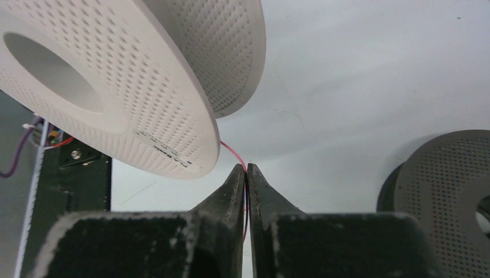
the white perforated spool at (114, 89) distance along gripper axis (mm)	11
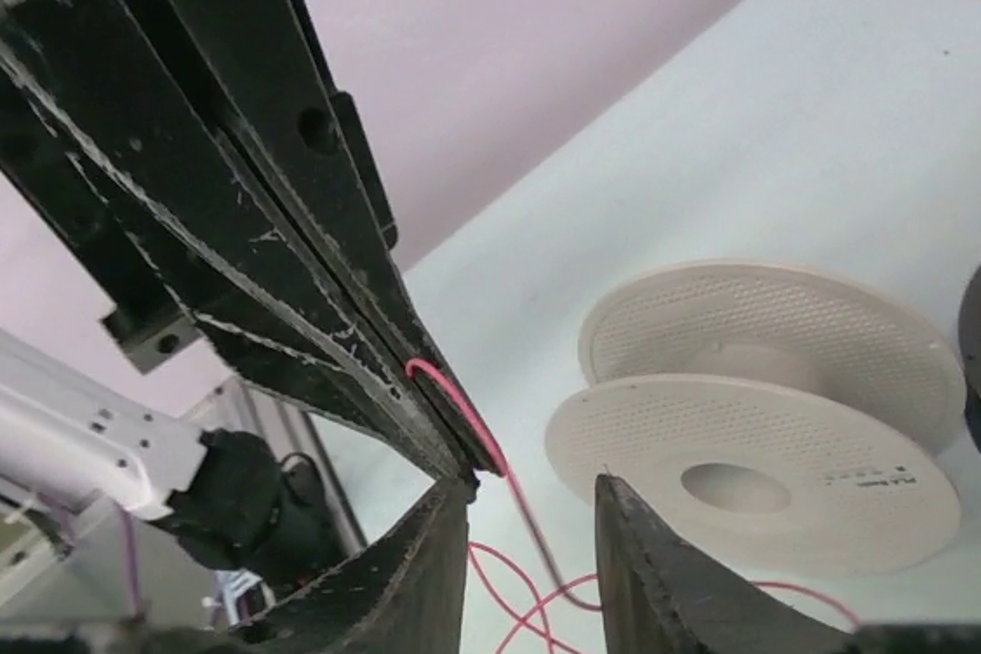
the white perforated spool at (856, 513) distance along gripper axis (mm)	102
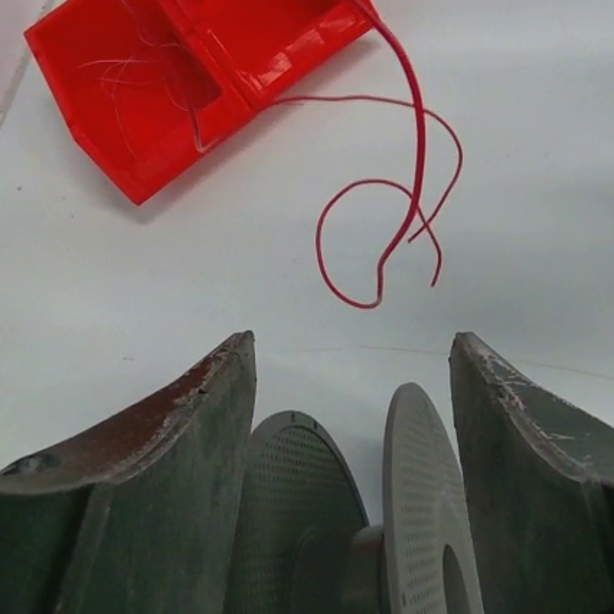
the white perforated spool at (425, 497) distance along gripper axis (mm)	10
